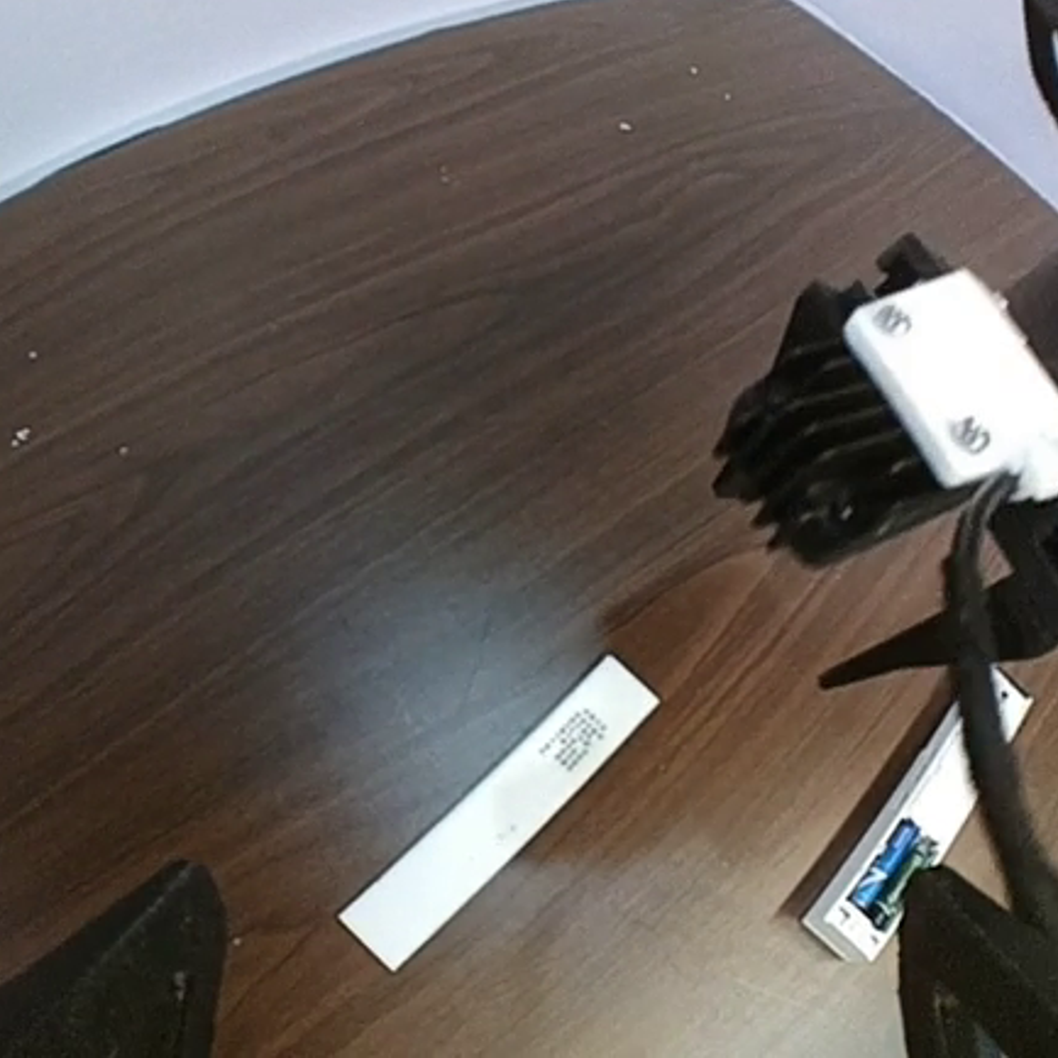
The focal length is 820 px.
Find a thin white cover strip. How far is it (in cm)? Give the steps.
Position in the image: (507, 809)
Edges: (475, 785), (529, 839)
Apparent span = √((529 − 475)² + (839 − 785)²) = 76 px
Physical span ≈ 2.9 cm
Distance = focal length × physical span ÷ apparent span = 820 × 2.9 ÷ 76 = 31.3 cm
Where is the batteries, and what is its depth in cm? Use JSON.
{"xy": [885, 871], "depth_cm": 29.0}
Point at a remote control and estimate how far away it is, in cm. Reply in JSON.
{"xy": [924, 839], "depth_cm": 30.0}
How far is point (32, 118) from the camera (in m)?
0.403
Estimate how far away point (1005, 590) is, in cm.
17.9
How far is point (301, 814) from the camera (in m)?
0.286
